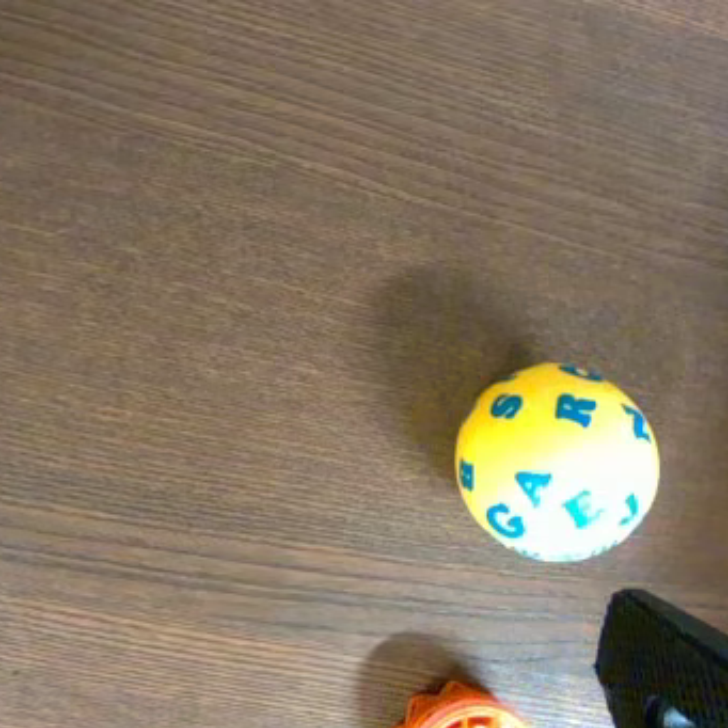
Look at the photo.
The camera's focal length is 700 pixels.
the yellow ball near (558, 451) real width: 0.062 metres
